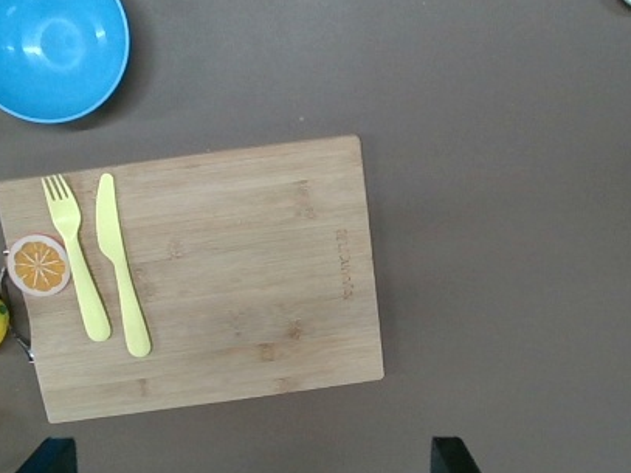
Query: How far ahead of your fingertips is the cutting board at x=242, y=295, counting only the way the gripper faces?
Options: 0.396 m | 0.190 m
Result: 0.396 m
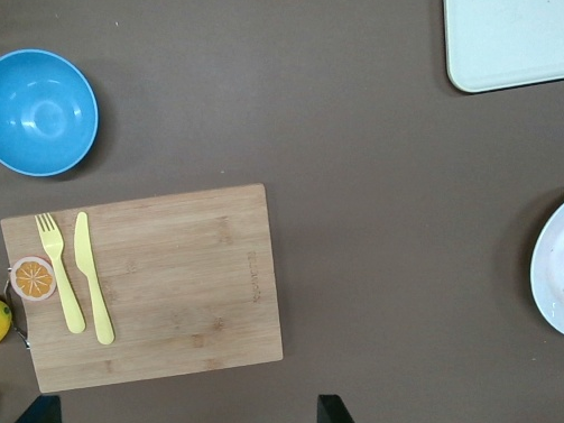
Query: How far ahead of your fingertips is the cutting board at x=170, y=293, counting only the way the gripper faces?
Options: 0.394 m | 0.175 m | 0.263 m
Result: 0.394 m
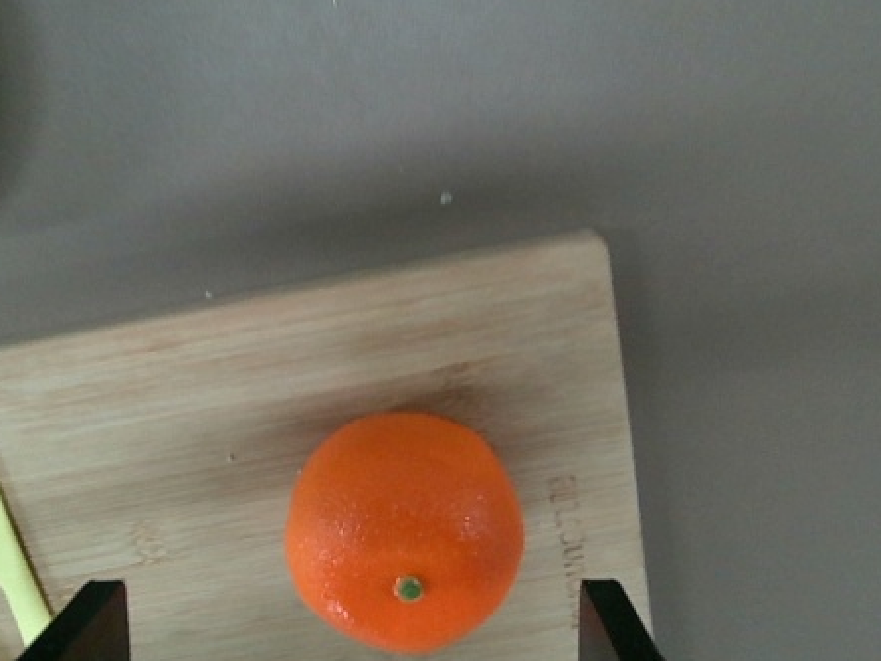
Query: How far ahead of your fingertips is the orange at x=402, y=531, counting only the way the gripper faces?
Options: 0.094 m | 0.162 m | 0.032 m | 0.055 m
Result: 0.055 m
